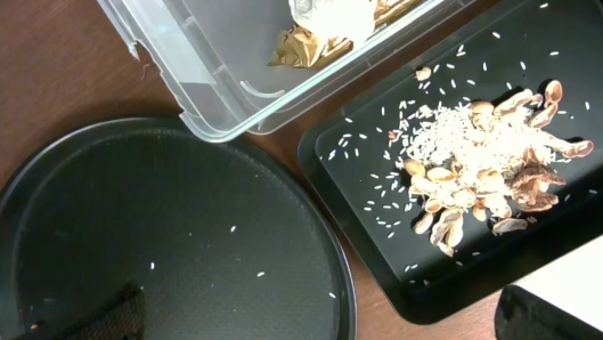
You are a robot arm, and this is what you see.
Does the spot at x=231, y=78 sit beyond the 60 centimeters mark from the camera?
no
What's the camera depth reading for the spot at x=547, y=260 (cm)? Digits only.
28.3
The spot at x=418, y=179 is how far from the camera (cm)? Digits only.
30.2
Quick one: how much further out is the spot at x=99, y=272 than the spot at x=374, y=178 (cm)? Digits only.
5.3
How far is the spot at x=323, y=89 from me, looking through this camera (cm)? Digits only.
31.1
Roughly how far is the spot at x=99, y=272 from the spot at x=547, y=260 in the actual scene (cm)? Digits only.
40.2
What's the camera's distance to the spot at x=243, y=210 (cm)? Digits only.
33.8
